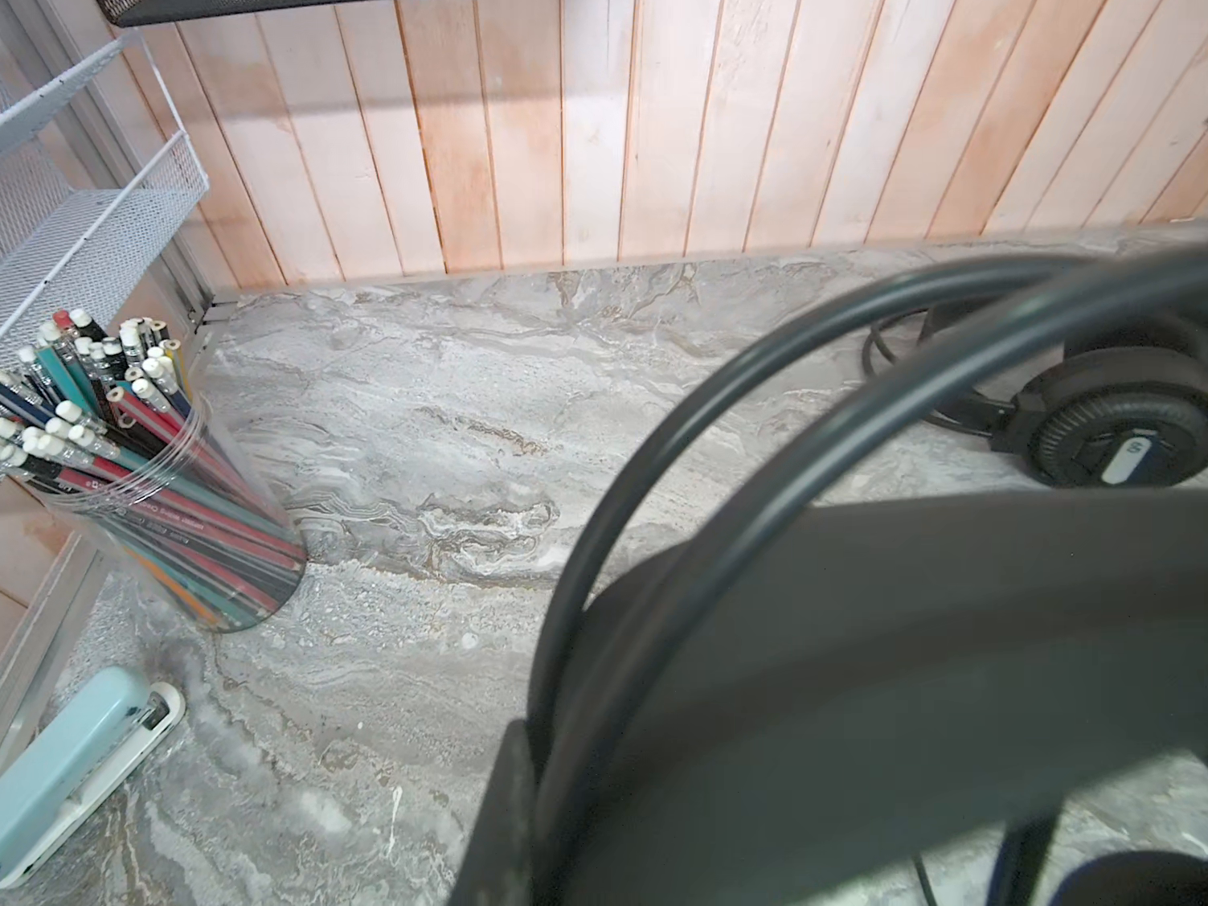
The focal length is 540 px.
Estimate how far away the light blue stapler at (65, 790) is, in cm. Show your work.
True span ≈ 4.8 cm
Edges: (24, 752), (90, 813)
Span in the image = √((90 - 24)² + (813 - 752)²) = 90 px
Depth = focal length · true span / span in the image = 540 · 4.8 / 90 = 28.8 cm
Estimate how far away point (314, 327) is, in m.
0.552
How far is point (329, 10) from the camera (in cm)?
46.2
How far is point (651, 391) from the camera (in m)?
0.476
